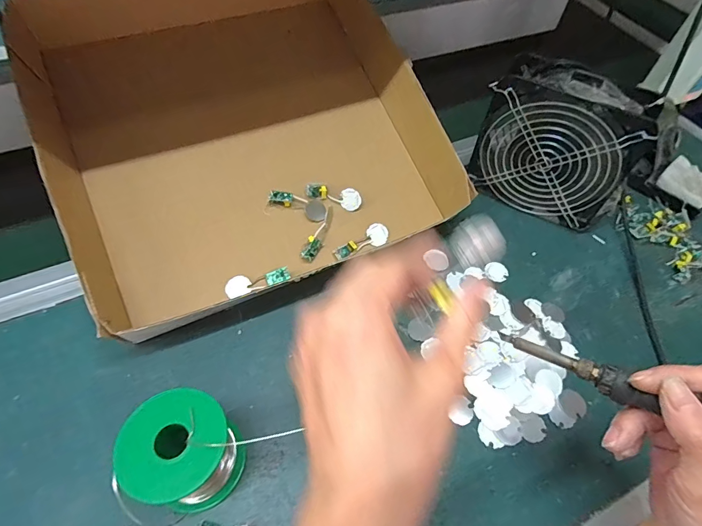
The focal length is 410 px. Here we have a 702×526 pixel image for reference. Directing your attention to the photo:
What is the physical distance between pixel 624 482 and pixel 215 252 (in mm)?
413

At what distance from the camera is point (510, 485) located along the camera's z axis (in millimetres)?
319

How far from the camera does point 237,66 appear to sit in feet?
1.63

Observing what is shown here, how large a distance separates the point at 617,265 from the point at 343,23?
43.6 centimetres

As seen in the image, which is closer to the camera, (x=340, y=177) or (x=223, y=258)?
(x=223, y=258)

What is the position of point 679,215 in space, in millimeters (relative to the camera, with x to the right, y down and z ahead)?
(389, -57, 469)

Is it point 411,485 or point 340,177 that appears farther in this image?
point 340,177

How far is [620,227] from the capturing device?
1.516 feet

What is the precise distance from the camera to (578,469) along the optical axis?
328mm

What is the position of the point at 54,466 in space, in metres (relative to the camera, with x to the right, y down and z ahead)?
(-0.228, 0.157, 0.318)

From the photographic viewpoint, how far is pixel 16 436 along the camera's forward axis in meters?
0.33

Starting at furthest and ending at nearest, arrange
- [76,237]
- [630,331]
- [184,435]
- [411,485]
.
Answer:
[630,331], [76,237], [184,435], [411,485]

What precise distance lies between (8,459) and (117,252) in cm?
18.2

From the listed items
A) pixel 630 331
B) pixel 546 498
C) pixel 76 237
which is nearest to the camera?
pixel 546 498

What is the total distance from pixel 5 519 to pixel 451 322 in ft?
1.16

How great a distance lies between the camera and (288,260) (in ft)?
1.40

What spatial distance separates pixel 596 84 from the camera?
0.38 m

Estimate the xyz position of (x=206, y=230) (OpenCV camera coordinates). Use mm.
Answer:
(-147, -33, 416)

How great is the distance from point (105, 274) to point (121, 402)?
0.375 ft

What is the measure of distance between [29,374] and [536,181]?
526 mm

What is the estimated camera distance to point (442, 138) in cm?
44.1

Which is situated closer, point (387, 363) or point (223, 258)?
point (387, 363)

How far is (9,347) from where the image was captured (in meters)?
0.37
